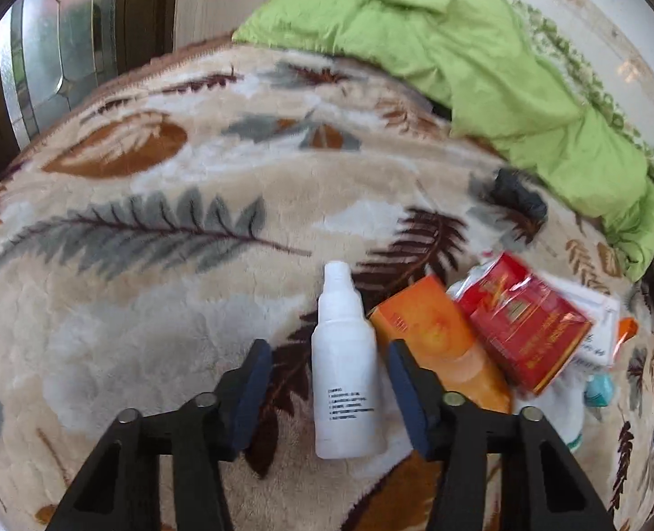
1. Need depth of the surface at [330, 441] from the camera.
A. 10 in
B. 16 in
C. 6 in
D. 4 in
D
2. Say the depth of the surface at [529, 270].
A. 3 in
B. 5 in
C. 17 in
D. 9 in
B
3. What is the Euclidean distance between the surface at [276, 187] and the surface at [307, 510]?
A. 4 in
B. 13 in
C. 2 in
D. 7 in
D
4. camera to the surface at [307, 510] distance pls
A. 3 in
B. 2 in
A
5. If I'm looking through this camera, how far away is the surface at [356, 169]?
A. 13 in
B. 8 in
B
6. What is the depth value of the surface at [239, 401]?
A. 2 in
B. 3 in
B
7. Distance of the surface at [276, 187] from the lens?
A. 13 in
B. 2 in
C. 4 in
D. 7 in
D
8. In this picture, how far from the camera is the surface at [409, 67]?
A. 6 in
B. 13 in
B
